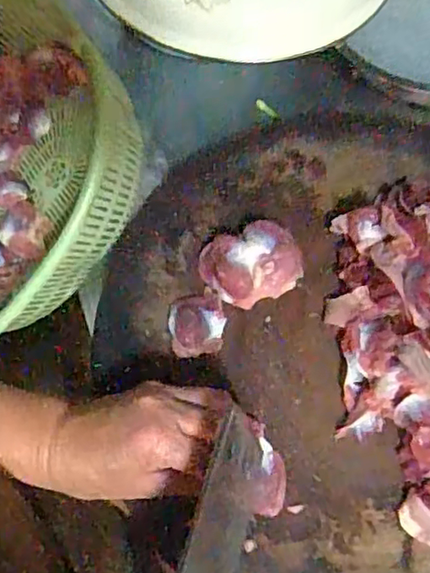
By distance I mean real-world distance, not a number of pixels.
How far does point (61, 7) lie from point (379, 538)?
19.01 inches

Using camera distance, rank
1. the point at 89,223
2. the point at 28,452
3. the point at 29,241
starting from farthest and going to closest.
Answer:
the point at 29,241
the point at 89,223
the point at 28,452

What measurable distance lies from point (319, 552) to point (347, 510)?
3.2 cm

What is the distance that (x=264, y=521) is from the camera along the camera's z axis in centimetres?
40.3

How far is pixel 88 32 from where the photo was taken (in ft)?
1.678

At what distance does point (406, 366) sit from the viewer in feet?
1.300

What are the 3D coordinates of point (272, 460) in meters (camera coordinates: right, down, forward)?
(0.040, 0.117, 0.413)

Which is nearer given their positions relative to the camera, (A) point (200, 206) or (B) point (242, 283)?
(B) point (242, 283)

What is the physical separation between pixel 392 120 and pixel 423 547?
318mm

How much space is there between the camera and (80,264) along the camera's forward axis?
1.454 ft

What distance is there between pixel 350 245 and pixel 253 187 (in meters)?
0.100

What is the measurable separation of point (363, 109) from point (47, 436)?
0.341 meters

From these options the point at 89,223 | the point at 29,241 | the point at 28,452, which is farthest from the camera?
the point at 29,241

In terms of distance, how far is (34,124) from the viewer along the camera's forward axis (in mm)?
554

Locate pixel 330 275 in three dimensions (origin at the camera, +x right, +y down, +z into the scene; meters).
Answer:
(0.088, -0.009, 0.453)

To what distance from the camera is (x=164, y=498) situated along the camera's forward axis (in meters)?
0.392

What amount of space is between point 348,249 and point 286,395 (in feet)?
0.389

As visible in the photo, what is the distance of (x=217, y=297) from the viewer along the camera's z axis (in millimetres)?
454

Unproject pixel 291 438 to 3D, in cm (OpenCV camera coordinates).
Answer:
(5.4, 10.6, 42.5)

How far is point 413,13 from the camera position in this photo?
60.3 cm

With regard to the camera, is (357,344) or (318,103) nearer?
(357,344)

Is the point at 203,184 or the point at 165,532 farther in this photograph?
the point at 203,184

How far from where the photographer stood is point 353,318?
0.433 metres
